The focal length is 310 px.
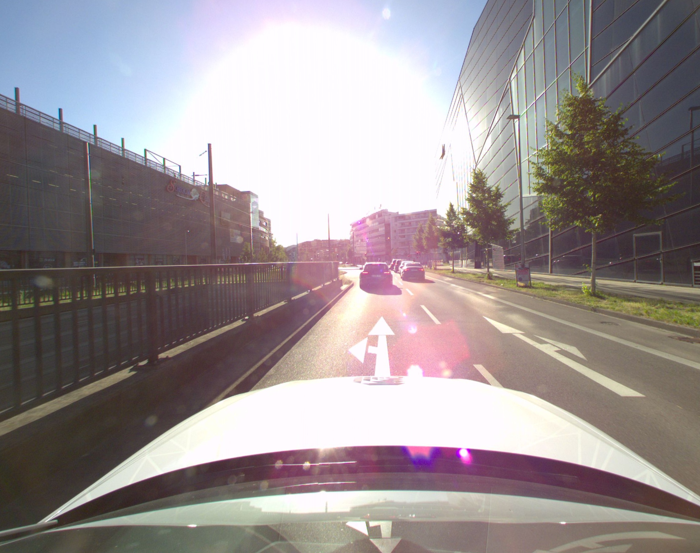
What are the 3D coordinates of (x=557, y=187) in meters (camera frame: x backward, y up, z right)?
(-10.01, 3.07, 7.26)

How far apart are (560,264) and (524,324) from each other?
1533 centimetres

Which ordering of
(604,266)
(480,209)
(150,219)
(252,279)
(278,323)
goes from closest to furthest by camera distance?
1. (252,279)
2. (278,323)
3. (604,266)
4. (480,209)
5. (150,219)

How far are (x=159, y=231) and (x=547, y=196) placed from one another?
74020 mm

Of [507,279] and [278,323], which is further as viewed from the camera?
[507,279]

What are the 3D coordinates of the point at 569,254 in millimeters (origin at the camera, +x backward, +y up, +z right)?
(-17868, 1353, 13567)

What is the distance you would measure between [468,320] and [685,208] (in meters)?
10.7

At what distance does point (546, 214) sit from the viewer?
11.7m

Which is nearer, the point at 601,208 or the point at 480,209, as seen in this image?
the point at 601,208

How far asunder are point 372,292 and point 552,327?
349 inches

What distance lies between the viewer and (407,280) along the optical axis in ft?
77.3

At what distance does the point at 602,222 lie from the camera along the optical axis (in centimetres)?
872

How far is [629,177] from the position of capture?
8.32m

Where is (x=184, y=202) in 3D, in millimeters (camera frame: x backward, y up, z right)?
(-74809, 17415, -38652)

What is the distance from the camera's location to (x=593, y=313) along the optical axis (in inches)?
323

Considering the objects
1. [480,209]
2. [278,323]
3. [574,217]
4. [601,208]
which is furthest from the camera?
[480,209]

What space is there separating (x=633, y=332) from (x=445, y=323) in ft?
12.6

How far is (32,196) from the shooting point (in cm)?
4418

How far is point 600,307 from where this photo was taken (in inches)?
332

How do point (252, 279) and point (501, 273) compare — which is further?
point (501, 273)

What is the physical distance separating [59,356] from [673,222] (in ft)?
57.3

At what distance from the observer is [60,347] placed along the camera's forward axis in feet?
8.23

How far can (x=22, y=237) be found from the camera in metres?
42.6
